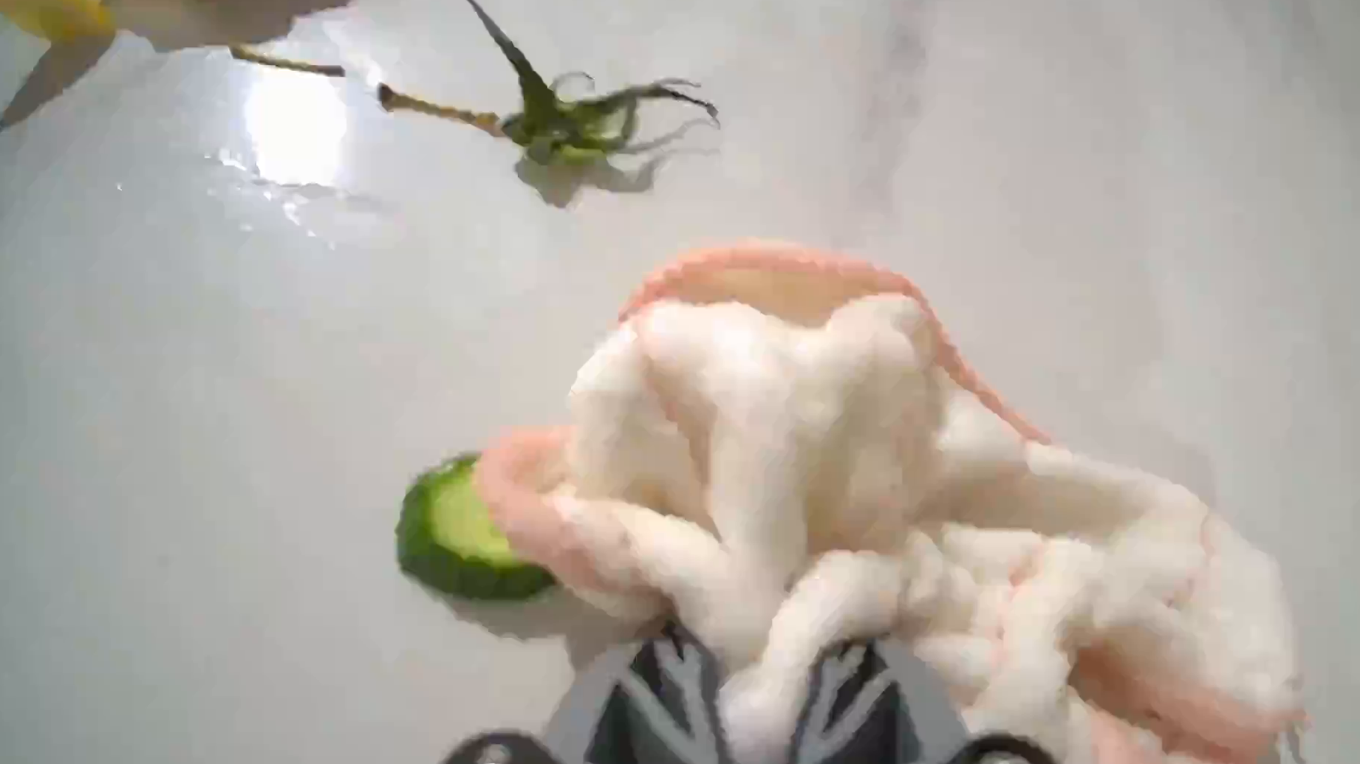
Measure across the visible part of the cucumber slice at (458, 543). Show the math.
Real span: about 2.3 cm
Opposite edges: (419, 477), (494, 602)
Span in pixels = sqrt((494 - 419)^2 + (602 - 477)^2) = 146 px
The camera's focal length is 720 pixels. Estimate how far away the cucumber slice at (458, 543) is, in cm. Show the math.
Depth = focal length * real span / span in pixels = 720 * 2.3 / 146 = 11.3 cm
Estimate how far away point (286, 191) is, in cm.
13.5
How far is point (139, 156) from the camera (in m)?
0.130
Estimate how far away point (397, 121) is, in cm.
14.9
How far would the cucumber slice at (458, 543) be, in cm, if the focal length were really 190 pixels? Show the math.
Depth = focal length * real span / span in pixels = 190 * 2.3 / 146 = 3.0 cm
